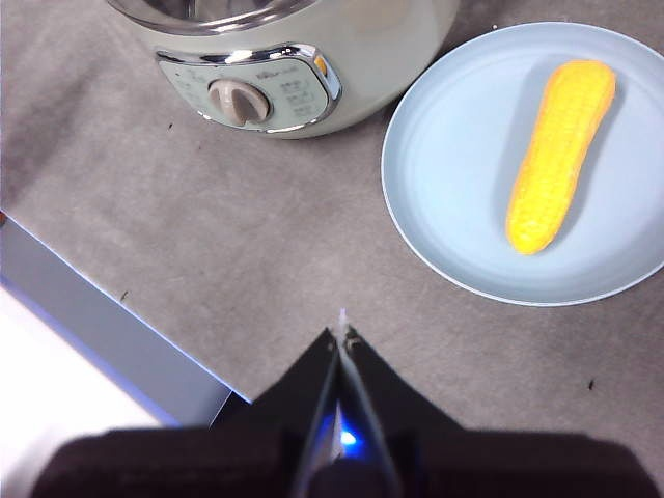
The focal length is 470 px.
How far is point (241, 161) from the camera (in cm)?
39.6
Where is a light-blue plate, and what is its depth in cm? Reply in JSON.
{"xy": [460, 130], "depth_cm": 34.5}
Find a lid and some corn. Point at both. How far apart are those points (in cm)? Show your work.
Lid: at (178, 20), depth ≈ 27.5 cm
Corn: at (579, 90), depth ≈ 29.2 cm
Offset in the image plane ≈ 24.5 cm
Depth offset = 29.2 - 27.5 = 1.7 cm
Distance = sqrt(offset in the image plane^2 + depth offset^2) = sqrt(24.5^2 + 1.7^2) = 24.6 cm
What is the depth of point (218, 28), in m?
0.262
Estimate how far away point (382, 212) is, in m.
0.348
